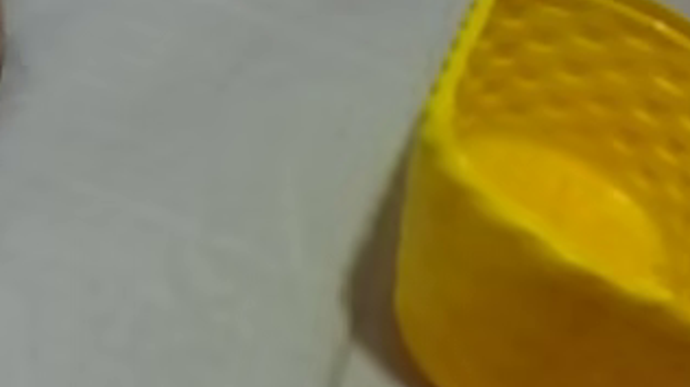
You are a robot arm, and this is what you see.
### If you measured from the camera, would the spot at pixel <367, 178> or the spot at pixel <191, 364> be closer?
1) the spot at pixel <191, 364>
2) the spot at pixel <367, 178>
1

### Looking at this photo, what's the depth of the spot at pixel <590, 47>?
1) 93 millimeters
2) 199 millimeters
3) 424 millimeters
3

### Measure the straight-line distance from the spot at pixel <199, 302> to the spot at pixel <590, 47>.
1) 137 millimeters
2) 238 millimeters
2

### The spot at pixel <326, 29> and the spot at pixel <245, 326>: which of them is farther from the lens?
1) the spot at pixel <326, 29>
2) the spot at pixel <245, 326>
1

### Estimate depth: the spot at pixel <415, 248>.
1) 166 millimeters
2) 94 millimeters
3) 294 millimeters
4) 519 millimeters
3

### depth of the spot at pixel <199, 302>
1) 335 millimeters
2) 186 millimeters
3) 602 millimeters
1

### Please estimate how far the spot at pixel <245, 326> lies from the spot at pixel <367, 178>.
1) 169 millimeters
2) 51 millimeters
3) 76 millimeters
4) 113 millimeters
4

